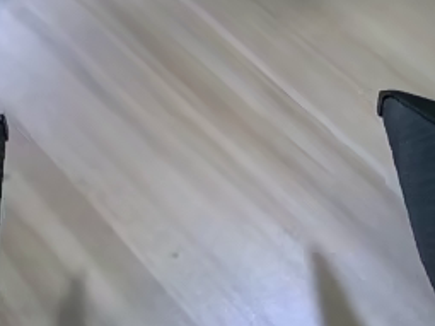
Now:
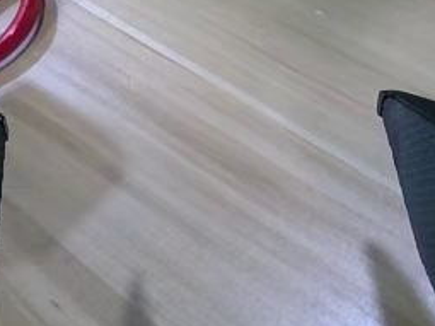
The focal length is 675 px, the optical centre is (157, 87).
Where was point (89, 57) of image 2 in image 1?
out of view
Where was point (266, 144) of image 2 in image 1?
[229, 73]
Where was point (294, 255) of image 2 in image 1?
[235, 173]
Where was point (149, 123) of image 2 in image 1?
[124, 34]
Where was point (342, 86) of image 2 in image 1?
[307, 35]
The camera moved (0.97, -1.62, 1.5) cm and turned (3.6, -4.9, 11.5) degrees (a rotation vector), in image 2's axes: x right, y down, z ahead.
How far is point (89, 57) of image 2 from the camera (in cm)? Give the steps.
In image 1: out of view, so can't triangulate
Depth: about 25.8 cm
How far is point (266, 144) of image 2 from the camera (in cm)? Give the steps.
In image 1: (229, 73)
Lens distortion: small
With the camera's turn undone = (229, 73) rotated by (-3.6, 4.9, -11.5) degrees = (288, 95)
Disparity in y = 95 - 144 = -49 px
Pixels from centre = 95 - 87 = 8 px
Depth = (focal length * move down - pixels from centre * move ahead) / disparity = (675 * (-1.62) - 8 * 1.5) / (-49) = (-1093.5 - 12) / (-49) = -1105.5 / (-49) = 22.6 cm
